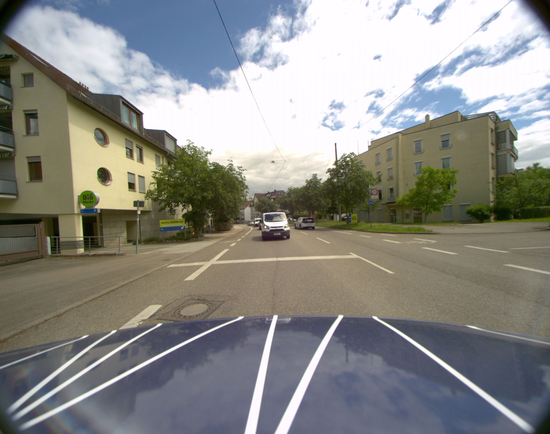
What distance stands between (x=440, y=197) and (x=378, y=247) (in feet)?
50.1

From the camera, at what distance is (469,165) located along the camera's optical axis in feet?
74.9

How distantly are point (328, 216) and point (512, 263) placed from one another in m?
41.7

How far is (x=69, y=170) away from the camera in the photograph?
1151 centimetres

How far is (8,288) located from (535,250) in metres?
17.8

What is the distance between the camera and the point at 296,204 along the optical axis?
38.4 metres

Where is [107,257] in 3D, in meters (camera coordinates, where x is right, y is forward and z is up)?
(-8.60, 9.85, -1.95)

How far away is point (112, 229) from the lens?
15706 mm

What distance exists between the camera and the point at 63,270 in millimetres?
7709

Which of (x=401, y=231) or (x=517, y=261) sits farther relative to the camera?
(x=401, y=231)

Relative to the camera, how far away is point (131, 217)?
673 inches

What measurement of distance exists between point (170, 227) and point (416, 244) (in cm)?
1810

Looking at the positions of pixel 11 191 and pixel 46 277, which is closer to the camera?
pixel 46 277

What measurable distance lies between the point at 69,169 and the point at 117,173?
3.42 meters

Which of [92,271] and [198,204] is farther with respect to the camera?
[198,204]

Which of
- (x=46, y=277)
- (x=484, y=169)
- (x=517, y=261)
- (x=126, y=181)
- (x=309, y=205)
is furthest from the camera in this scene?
(x=309, y=205)

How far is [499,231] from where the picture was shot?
40.2 feet

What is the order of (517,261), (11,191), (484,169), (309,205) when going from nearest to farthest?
(517,261) → (11,191) → (484,169) → (309,205)

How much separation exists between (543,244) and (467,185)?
63.3 feet

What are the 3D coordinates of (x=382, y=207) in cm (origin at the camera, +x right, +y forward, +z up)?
(1665, 3019, 181)

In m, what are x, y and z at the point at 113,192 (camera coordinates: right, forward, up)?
(-12.18, 14.49, 1.96)

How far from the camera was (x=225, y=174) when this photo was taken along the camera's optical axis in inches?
693

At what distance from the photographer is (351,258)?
7.49 meters
